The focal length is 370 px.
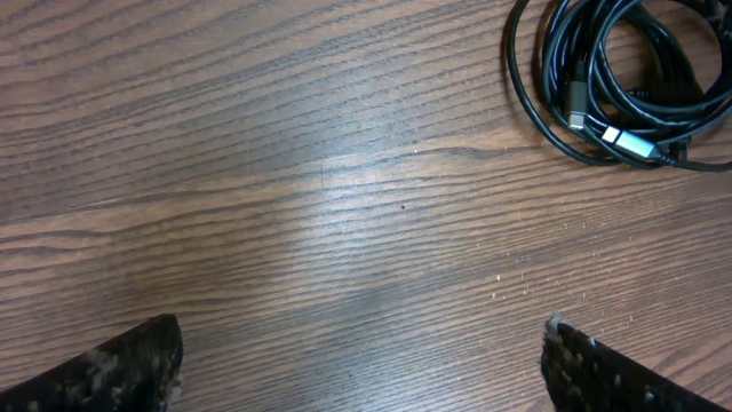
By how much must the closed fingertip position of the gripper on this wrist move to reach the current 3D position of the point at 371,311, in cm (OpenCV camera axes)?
(0.3, 2.3, 10.5)

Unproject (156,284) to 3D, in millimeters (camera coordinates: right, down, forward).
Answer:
(-102, 37, 179)

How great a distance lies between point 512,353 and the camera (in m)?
0.218

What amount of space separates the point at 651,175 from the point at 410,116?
0.165 m

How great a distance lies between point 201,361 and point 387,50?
0.186 meters

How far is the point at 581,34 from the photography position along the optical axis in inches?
8.46

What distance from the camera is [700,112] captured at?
21.1 centimetres

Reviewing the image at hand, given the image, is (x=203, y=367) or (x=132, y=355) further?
(x=203, y=367)

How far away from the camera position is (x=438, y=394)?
20.9 cm

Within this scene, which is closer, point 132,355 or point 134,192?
point 132,355

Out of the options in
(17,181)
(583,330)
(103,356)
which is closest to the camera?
(103,356)

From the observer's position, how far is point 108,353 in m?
0.071

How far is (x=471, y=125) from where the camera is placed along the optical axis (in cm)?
21.1

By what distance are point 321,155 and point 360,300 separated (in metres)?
0.080

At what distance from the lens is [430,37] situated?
0.205 m

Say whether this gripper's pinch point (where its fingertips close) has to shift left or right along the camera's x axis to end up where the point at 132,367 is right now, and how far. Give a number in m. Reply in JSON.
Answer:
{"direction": "left", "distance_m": 0.047}

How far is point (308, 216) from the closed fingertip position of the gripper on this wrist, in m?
0.106

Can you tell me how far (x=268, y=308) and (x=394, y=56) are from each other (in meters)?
0.149

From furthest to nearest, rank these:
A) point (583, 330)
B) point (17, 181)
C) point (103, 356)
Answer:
point (583, 330) > point (17, 181) > point (103, 356)

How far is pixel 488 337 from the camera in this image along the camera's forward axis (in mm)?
214

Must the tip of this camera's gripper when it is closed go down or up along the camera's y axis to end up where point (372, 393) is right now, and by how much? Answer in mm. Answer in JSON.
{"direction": "down", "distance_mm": 67}

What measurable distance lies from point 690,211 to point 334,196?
23.6 cm

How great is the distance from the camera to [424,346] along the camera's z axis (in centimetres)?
20.7

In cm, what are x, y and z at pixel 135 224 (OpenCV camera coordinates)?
(-11.1, 0.9, 17.6)

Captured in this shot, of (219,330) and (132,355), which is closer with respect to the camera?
(132,355)

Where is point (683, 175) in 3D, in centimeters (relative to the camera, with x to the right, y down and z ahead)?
(20.8, -2.1, 24.1)

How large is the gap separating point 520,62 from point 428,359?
0.589ft
